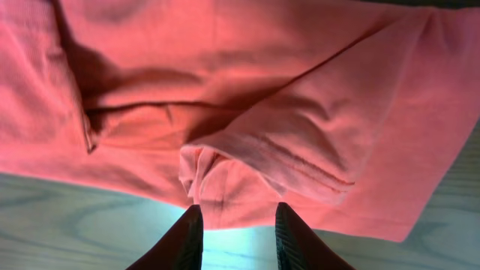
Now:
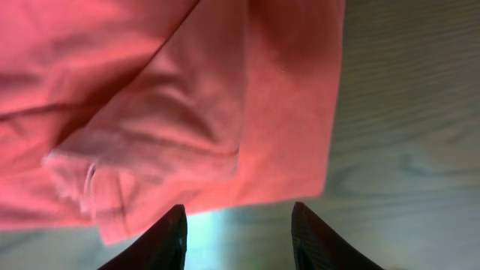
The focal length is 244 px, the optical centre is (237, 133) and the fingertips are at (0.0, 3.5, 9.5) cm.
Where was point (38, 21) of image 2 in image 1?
[216, 36]
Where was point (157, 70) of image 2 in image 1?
[299, 93]
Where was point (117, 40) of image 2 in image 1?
[274, 62]
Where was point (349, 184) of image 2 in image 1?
[432, 240]
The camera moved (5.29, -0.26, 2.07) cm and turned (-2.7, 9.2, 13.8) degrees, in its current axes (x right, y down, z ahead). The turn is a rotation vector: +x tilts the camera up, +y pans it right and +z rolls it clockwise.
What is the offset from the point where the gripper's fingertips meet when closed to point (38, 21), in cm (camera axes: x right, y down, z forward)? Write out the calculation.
Same point in image 1: (216, 36)
Lens distortion: small
Without the rotation = (216, 36) rotated by (2.7, -9.2, -13.8) degrees = (150, 32)
Parallax in x = 150 − 38 = 112 px
Pixels from centre = 150 − 237 = -87 px
Depth = (focal length × move right − pixels from centre × move ahead) / parallax = (244 × 5.29 − (-87) × 2.07) / 112 = (1290.76 − (-180.09)) / 112 = 1470.85 / 112 = 13.1 cm
Right of the camera = (x − centre x) × depth / focal length = (38 − 237) × 13.1 / 244 = -10.7 cm
Down from the camera = (y − centre y) × depth / focal length = (21 − 133) × 13.1 / 244 = -6.0 cm
Offset = (right, down, depth) − fingertips = (-10.7, -6.0, 13.1) − (0.0, 3.5, 9.5) = (-10.7, -9.5, 3.6) cm
Between the fingers? no
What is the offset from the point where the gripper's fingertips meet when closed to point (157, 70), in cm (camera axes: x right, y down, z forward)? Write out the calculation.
Same point in image 1: (299, 93)
Lens distortion: small
Without the rotation = (299, 93) rotated by (2.7, -9.2, -13.8) degrees = (247, 73)
Parallax in x = 247 − 157 = 90 px
Pixels from centre = 247 − 237 = 10 px
Depth = (focal length × move right − pixels from centre × move ahead) / parallax = (244 × 5.29 − 10 × 2.07) / 90 = (1290.76 − 20.7) / 90 = 1270.06 / 90 = 14.1 cm
Right of the camera = (x − centre x) × depth / focal length = (157 − 237) × 14.1 / 244 = -4.6 cm
Down from the camera = (y − centre y) × depth / focal length = (70 − 133) × 14.1 / 244 = -3.6 cm
Offset = (right, down, depth) − fingertips = (-4.6, -3.6, 14.1) − (0.0, 3.5, 9.5) = (-4.6, -7.1, 4.6) cm
Between the fingers? no
